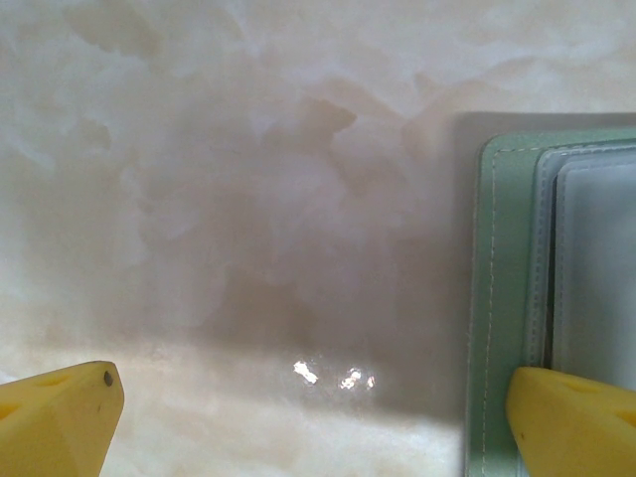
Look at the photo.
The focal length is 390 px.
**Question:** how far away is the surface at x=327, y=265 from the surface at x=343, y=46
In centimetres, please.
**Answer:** around 5.5 cm

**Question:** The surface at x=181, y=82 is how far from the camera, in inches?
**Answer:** around 4.1 in

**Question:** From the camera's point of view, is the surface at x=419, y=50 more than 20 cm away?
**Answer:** no

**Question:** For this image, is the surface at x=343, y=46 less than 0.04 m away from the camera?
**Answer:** no

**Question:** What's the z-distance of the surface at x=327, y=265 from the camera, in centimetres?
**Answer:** around 10.4 cm

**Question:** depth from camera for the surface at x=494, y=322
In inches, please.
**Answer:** around 3.7 in

